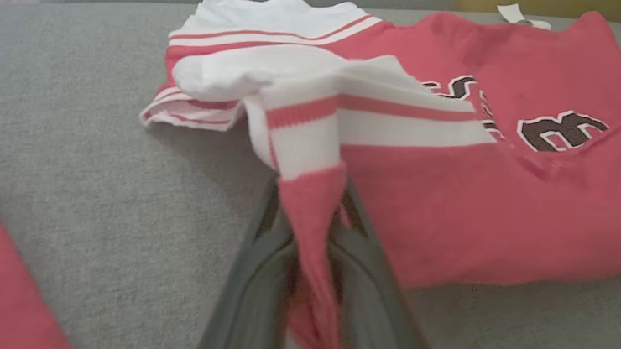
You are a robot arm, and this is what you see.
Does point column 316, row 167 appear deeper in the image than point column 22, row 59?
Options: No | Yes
No
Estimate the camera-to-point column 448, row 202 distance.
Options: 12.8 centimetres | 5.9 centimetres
12.8 centimetres
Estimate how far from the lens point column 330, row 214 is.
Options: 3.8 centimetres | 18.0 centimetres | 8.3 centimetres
8.3 centimetres
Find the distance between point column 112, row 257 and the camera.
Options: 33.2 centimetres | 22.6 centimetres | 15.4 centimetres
15.4 centimetres
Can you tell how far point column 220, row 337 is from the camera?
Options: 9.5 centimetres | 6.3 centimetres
6.3 centimetres
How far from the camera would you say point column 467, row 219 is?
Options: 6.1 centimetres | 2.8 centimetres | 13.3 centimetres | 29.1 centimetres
13.3 centimetres
